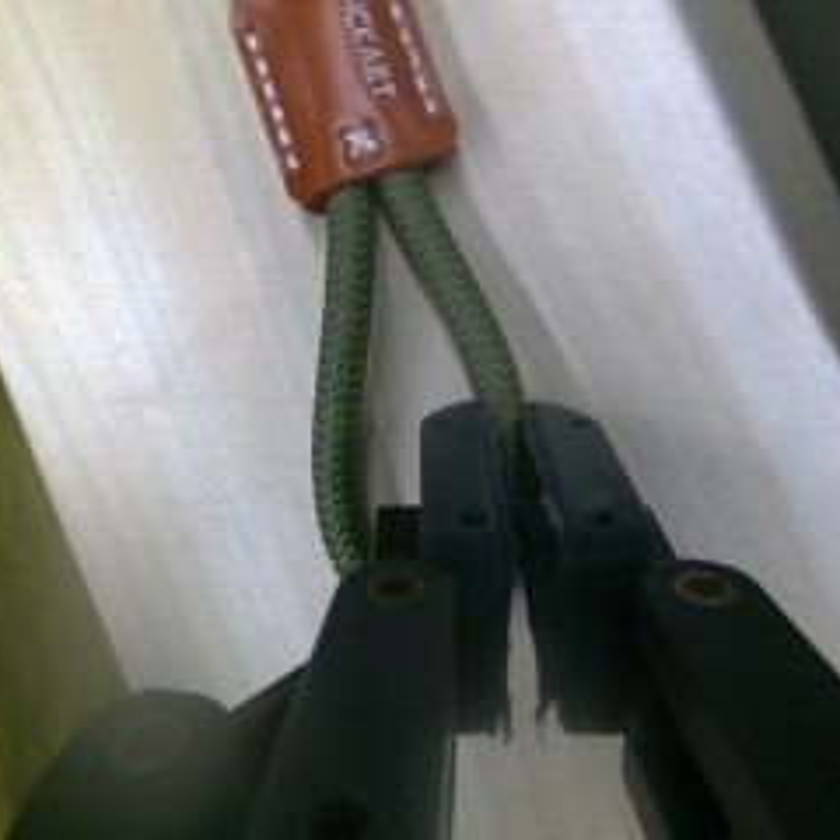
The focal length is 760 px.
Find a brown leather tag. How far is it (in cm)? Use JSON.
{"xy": [341, 75], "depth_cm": 10.6}
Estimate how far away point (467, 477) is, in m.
0.082
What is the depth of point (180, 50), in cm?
12.0
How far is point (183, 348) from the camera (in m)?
0.122
